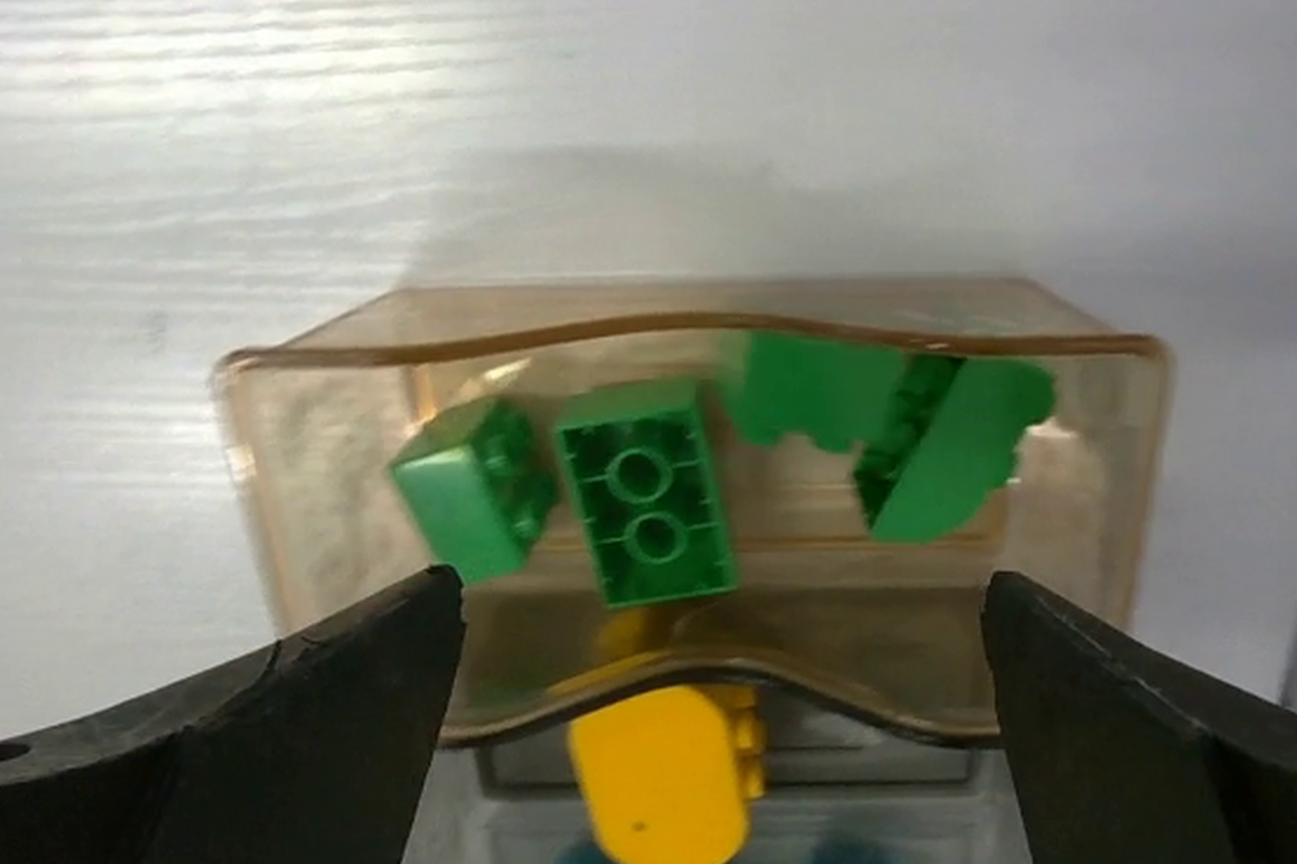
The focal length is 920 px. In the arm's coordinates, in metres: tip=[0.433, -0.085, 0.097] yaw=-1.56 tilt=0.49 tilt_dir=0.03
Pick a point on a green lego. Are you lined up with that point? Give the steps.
Green lego: pixel (630, 441)
Where the gripper would land: (736, 428)
Error right in the picture: about -0.022 m
Error up in the picture: about 0.005 m
Picture right, in the arm's axes = (cos(yaw), sin(yaw)) = (cos(-1.56), sin(-1.56)) = (0.011, -1.000)
Picture up, in the arm's axes = (-sin(yaw), cos(yaw)) = (1.000, 0.011)
Move = error right * picture right + error up * picture up = -0.022 * (0.011, -1.000) + 0.005 * (1.000, 0.011) = (0.005, 0.022) m
New position = tip + move = (0.433, -0.085) + (0.005, 0.022) = (0.438, -0.063) m
Distance to move = sqrt(0.005^2 + 0.022^2) = 0.023 m
Lined up (within 0.02 m)? 0.023 >= 0.02, so no
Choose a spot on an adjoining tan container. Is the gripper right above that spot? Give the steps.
Adjoining tan container: pixel (865, 624)
Where the gripper would land: (736, 428)
Error right in the picture: about 0.033 m
Error up in the picture: about -0.052 m
Picture right, in the arm's axes = (cos(yaw), sin(yaw)) = (cos(-1.56), sin(-1.56)) = (0.011, -1.000)
Picture up, in the arm's axes = (-sin(yaw), cos(yaw)) = (1.000, 0.011)
Move = error right * picture right + error up * picture up = 0.033 * (0.011, -1.000) + (-0.052) * (1.000, 0.011) = (-0.052, -0.034) m
New position = tip + move = (0.433, -0.085) + (-0.052, -0.034) = (0.381, -0.119) m
Distance to move = sqrt((-0.052)^2 + (-0.034)^2) = 0.062 m
Lined up (within 0.02 m)? 0.062 >= 0.02, so no
